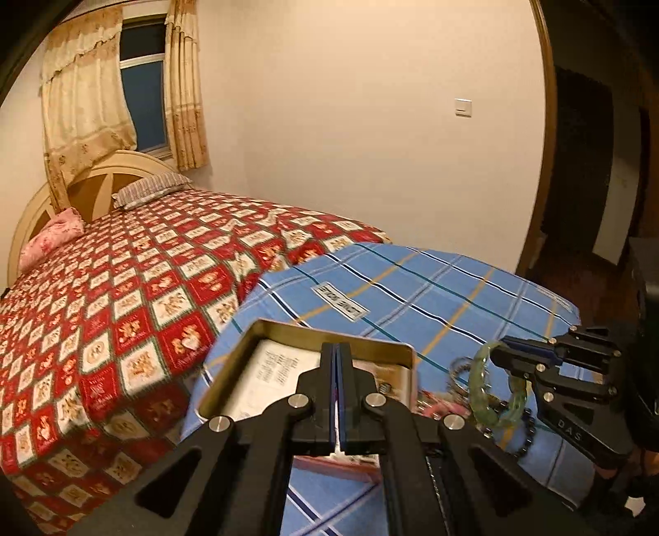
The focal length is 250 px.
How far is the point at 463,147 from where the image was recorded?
1038mm

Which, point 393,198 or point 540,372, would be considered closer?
point 540,372

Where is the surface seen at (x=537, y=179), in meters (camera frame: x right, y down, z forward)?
(1.004, -0.508, 0.851)

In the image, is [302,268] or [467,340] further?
[302,268]

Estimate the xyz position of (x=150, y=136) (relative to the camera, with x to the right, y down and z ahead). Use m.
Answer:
(-1.537, -1.248, 1.456)

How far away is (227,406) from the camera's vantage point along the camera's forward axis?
0.240m

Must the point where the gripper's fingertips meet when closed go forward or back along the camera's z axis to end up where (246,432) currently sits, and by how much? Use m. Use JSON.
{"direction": "back", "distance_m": 0.065}

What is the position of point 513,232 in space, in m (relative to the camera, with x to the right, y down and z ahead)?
(0.956, -0.272, 1.062)

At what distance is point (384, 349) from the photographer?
286 mm

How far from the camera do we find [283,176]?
1986 mm

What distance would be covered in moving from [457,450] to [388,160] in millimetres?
1547

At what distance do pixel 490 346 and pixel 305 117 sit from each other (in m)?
1.912

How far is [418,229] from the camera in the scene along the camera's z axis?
144.9cm

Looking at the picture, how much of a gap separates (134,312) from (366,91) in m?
1.585

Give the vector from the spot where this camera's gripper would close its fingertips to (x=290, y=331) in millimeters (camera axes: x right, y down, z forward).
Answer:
(-51, 23, 176)

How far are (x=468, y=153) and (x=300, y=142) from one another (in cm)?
122.2

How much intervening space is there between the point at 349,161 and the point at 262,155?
0.967m

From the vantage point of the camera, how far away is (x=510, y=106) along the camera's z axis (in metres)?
0.757

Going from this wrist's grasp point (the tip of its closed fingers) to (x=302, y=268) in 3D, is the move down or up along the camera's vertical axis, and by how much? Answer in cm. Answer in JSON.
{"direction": "up", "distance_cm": 6.4}

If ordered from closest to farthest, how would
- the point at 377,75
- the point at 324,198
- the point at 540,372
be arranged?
the point at 540,372
the point at 377,75
the point at 324,198

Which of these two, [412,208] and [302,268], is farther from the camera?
[412,208]

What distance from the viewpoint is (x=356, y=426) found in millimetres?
70

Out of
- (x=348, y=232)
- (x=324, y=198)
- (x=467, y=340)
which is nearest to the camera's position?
(x=467, y=340)

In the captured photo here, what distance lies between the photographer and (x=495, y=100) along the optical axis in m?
0.796

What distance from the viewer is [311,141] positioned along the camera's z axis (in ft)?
5.366

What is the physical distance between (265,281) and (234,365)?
0.610ft

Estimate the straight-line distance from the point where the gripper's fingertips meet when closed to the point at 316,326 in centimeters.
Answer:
23.1
